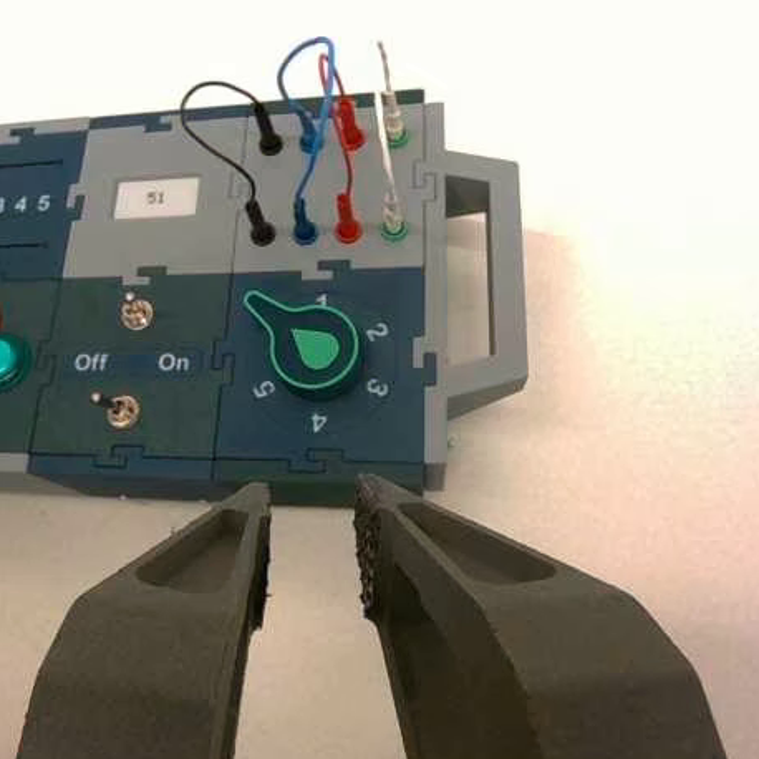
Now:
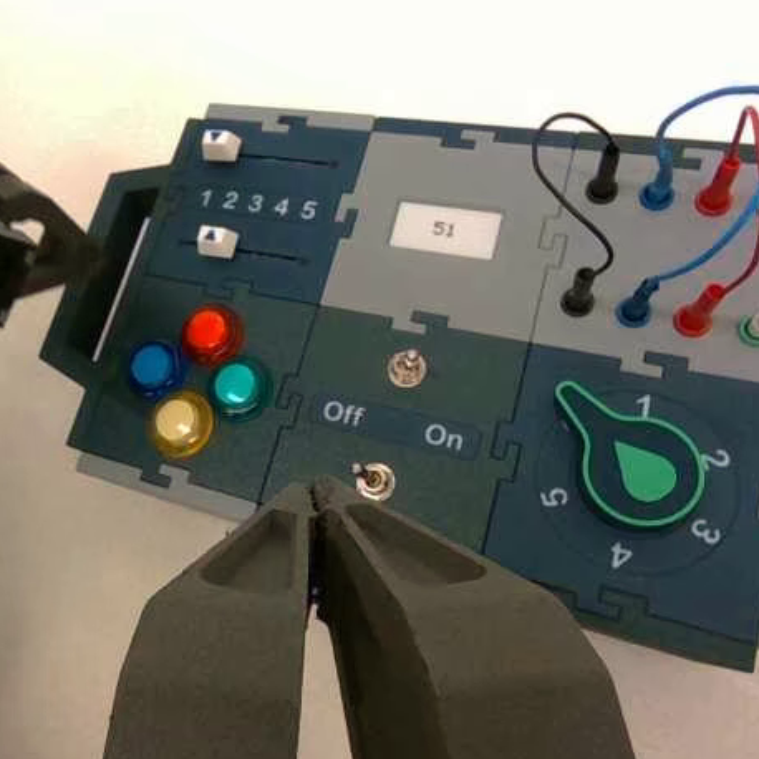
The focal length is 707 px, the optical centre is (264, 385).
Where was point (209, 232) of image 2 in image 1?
out of view
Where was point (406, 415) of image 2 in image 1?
[142, 351]
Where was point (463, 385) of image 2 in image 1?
[182, 317]
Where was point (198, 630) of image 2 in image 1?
on the gripper
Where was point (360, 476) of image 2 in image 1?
[109, 407]
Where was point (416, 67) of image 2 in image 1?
[144, 80]
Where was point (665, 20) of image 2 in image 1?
[333, 16]
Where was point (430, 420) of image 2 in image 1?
[160, 351]
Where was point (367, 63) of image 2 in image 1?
[102, 83]
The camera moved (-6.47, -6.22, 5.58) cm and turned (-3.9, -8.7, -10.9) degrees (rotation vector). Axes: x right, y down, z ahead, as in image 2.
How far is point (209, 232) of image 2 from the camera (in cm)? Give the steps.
Match in image 1: out of view, so can't triangulate
Depth ≈ 36.1 cm
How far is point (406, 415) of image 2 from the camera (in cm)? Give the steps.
Match in image 1: (142, 351)
Lens distortion: small
With the camera's turn undone = (142, 351) rotated by (3.9, 8.7, 10.9) degrees = (263, 291)
Parallax in x = 263 − 406 = -143 px
Pixels from centre = 263 − 264 = -1 px
Depth = (focal length × move right − pixels from centre × move ahead) ÷ parallax = (707 × (-6.47) − (-1) × 5.58) ÷ (-143) = (-4574.29 − (-5.58)) ÷ (-143) = -4568.71 ÷ (-143) = 31.9 cm
